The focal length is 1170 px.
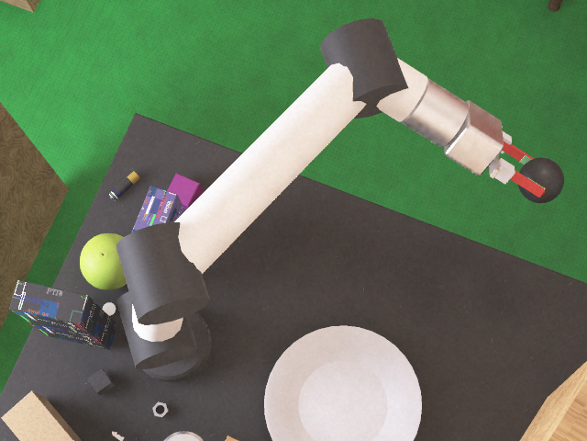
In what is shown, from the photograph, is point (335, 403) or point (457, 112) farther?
point (335, 403)

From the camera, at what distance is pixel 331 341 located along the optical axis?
162.2 cm

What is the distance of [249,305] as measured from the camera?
165.8 cm

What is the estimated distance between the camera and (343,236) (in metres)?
1.679

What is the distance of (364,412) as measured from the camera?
1.603 m

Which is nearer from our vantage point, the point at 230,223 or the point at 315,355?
the point at 230,223

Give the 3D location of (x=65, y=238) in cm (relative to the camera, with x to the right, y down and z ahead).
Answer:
(-48.9, 3.8, 251.5)

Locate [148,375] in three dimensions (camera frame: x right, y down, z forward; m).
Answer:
(-0.203, 0.216, 1.639)

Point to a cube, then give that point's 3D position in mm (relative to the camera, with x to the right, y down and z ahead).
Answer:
(101, 381), at (-265, 222, 1616)

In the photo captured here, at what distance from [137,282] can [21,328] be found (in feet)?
4.145

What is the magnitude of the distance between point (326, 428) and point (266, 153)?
0.454 meters

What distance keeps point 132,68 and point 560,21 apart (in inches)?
37.59

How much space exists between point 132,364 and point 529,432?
21.72 inches

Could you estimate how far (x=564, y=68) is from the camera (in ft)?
8.391

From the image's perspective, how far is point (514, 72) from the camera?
100.87 inches

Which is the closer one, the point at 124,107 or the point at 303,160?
the point at 303,160

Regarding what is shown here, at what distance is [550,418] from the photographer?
50.91 inches

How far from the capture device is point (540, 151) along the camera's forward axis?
8.227 ft
